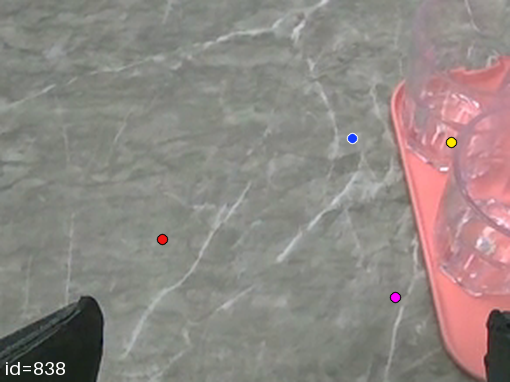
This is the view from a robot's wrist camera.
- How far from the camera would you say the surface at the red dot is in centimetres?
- 41.9 cm
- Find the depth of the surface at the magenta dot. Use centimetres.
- 39.8 cm
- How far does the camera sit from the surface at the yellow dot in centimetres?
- 44.6 cm
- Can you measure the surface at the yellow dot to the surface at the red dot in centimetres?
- 19.7 cm
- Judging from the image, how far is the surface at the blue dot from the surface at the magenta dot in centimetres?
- 11.6 cm
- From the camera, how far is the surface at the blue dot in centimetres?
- 45.7 cm
